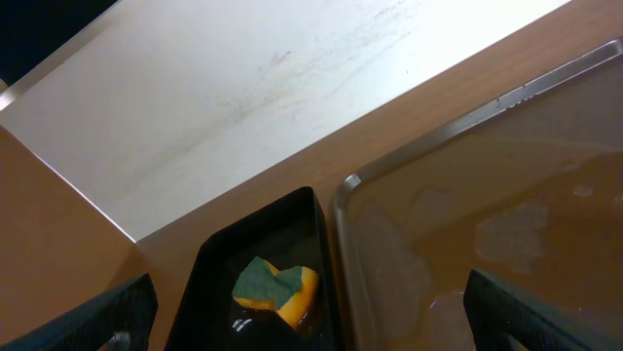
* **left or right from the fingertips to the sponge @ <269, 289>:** Left
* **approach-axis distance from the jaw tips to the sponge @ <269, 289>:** 169 mm
